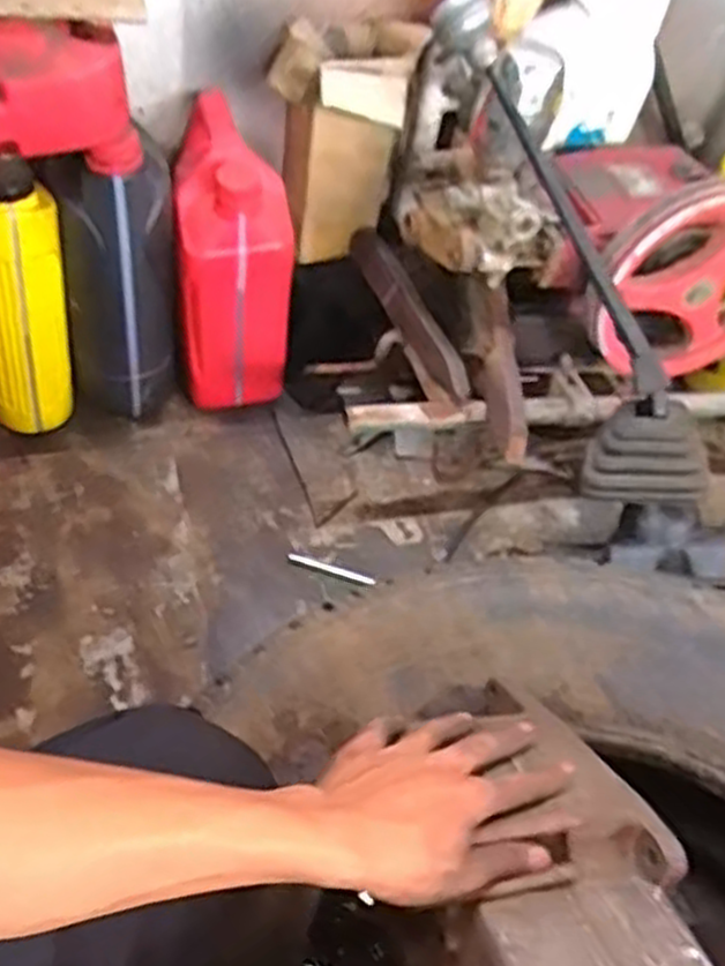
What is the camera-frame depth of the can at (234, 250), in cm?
98.6
